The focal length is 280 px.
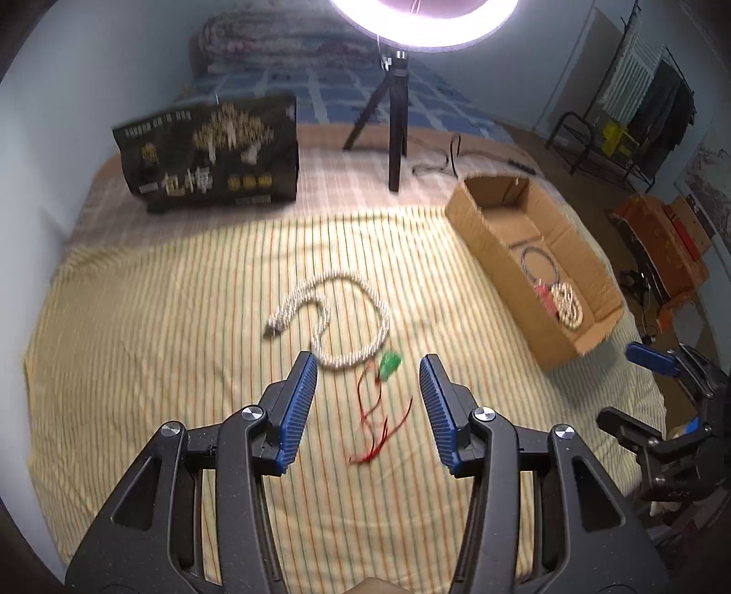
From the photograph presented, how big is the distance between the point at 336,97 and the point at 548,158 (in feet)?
5.266

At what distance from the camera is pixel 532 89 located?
136.3cm

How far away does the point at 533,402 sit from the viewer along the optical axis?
246 millimetres

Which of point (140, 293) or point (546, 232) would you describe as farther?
point (546, 232)

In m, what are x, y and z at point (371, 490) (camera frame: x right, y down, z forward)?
(0.005, 0.166, 0.189)

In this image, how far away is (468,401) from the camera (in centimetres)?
8.5

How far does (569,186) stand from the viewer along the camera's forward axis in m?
1.309

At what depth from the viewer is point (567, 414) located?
24.1cm

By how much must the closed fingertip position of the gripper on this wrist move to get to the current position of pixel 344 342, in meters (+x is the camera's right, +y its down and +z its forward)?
(-0.020, 0.015, 0.126)

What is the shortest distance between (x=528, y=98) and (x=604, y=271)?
1958 mm

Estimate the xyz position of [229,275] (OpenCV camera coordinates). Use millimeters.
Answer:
(-143, -14, 270)

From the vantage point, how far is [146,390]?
0.191m

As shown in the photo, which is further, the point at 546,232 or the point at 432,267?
the point at 546,232

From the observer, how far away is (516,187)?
0.379 m

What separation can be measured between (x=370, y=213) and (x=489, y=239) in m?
0.146

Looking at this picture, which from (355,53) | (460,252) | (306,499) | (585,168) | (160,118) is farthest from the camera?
(585,168)

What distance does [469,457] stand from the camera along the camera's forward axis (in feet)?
0.210

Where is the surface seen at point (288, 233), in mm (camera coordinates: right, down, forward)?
(-89, -63, 312)

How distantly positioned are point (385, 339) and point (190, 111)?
318mm

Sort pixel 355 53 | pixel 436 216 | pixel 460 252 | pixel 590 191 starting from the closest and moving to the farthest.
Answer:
pixel 460 252 < pixel 436 216 < pixel 355 53 < pixel 590 191

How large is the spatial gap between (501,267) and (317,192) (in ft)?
0.828

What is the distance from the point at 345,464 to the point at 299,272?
19.2 centimetres

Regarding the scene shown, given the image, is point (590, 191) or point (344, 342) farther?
point (590, 191)

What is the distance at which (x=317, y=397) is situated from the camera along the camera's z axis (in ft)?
0.743

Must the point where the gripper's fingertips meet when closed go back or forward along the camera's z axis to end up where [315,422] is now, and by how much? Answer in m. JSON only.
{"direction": "forward", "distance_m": 0.084}

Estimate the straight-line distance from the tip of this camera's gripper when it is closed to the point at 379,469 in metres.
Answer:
0.136

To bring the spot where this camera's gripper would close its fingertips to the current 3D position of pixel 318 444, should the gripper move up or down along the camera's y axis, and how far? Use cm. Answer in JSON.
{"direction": "down", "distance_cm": 9.4}
